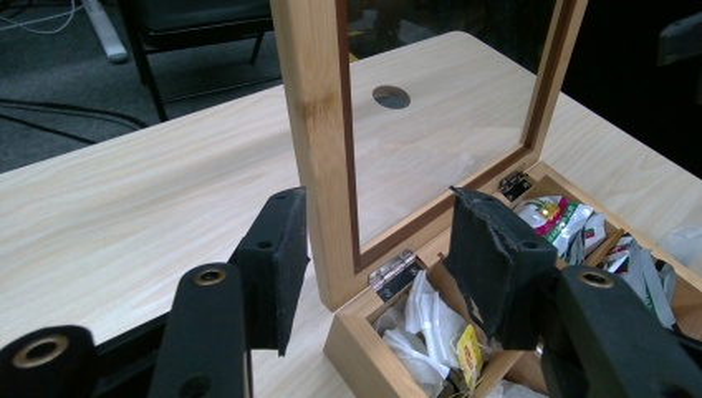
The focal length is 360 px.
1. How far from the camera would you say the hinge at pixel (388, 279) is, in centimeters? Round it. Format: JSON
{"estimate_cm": 22}
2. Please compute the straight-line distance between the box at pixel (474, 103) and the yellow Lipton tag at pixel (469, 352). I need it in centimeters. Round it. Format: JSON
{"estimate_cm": 15}
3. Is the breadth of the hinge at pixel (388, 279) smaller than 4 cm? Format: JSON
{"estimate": true}
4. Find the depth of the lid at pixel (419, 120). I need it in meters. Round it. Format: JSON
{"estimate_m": 0.19}
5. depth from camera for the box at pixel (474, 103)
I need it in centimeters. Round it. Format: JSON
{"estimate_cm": 22}
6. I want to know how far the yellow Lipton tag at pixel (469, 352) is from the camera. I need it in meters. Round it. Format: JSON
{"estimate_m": 0.21}
